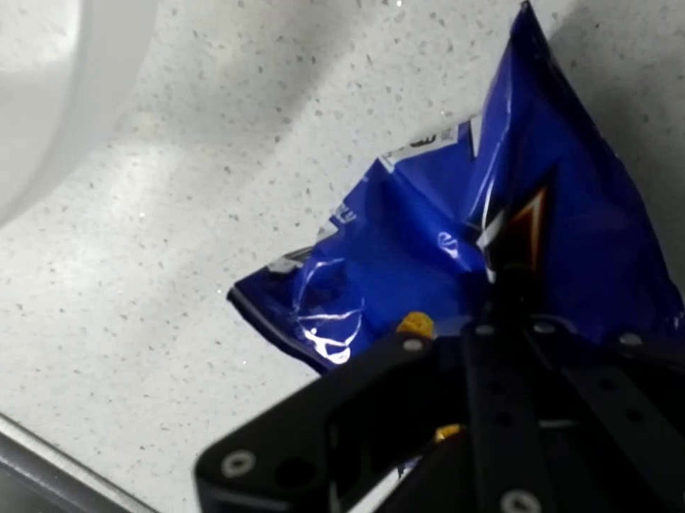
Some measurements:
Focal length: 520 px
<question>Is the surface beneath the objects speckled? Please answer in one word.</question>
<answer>Yes</answer>
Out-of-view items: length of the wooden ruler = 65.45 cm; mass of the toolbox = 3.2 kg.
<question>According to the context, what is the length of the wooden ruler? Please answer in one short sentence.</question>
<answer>The length of the wooden ruler is 65.45 cm.</answer>
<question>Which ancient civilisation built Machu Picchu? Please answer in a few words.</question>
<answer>The Inca civilisation</answer>
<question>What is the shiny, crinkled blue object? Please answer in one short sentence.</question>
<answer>It is a snack packet.</answer>
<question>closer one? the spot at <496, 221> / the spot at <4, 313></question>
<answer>the spot at <496, 221></answer>
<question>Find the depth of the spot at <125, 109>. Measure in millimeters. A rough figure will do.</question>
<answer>roughly 214 millimetres</answer>
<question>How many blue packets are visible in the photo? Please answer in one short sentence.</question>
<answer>There is one blue packet visible.</answer>
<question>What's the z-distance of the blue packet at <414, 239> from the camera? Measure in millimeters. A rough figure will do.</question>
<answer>roughly 154 millimetres</answer>
